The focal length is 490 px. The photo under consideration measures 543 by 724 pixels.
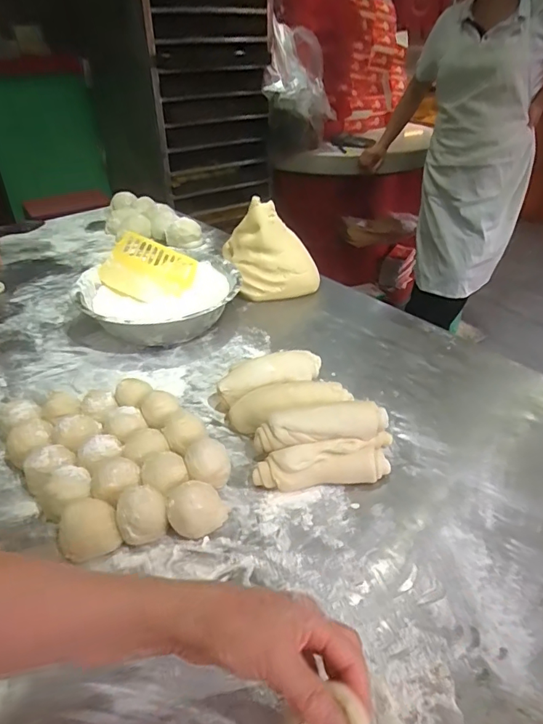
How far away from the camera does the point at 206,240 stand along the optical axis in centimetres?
120.4

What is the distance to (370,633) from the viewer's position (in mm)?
435

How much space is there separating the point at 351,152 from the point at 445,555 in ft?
6.03

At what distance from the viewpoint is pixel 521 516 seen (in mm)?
540

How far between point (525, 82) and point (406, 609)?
1.70 meters

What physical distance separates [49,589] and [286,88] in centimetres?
189.9

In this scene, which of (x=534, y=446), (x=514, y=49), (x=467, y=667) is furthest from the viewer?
(x=514, y=49)

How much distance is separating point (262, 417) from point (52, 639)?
33.4 cm

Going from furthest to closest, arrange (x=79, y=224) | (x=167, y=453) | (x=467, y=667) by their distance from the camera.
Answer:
(x=79, y=224) > (x=167, y=453) > (x=467, y=667)

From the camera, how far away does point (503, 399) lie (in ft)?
2.28

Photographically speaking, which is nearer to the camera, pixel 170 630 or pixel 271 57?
pixel 170 630

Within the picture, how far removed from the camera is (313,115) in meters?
1.94

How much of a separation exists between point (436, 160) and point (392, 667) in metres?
1.71

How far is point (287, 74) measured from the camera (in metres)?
1.77

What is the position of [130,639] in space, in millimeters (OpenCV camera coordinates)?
(-91, 180, 315)

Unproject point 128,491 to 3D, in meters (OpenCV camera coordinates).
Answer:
(-0.148, 0.134, 0.505)

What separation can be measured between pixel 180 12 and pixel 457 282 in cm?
132.6

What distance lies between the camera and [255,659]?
0.986 feet

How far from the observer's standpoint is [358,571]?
48.4 centimetres

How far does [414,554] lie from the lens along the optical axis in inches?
19.55

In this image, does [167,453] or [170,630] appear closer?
[170,630]

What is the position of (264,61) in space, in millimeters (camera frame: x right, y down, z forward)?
(-26, -1097, 1778)

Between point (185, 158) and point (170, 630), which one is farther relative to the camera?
point (185, 158)
